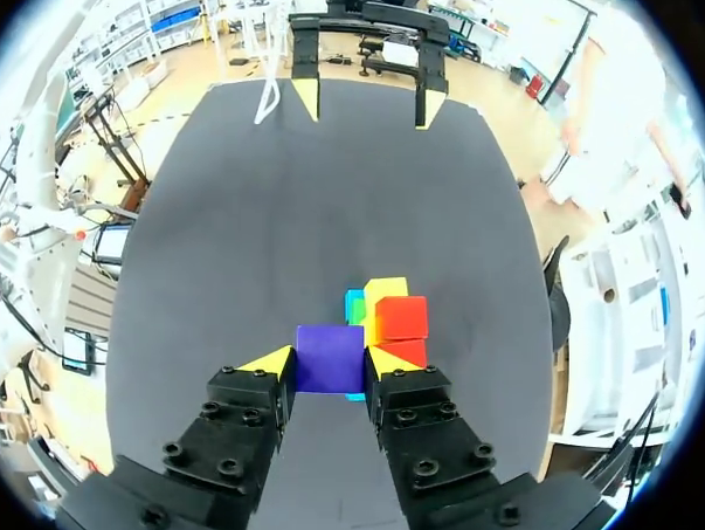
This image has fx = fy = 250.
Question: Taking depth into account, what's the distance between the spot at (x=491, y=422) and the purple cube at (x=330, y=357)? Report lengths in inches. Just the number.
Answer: 12.0

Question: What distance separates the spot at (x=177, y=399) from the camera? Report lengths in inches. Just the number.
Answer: 8.1

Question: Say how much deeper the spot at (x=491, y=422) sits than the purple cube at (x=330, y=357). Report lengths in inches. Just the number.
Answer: 5.9

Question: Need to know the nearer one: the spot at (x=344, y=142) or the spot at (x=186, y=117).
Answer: spot at (x=344, y=142)

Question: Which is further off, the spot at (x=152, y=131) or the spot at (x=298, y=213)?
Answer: spot at (x=152, y=131)

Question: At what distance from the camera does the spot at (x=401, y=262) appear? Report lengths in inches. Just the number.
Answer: 12.1

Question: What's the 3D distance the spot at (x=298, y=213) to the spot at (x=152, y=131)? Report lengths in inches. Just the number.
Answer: 82.9

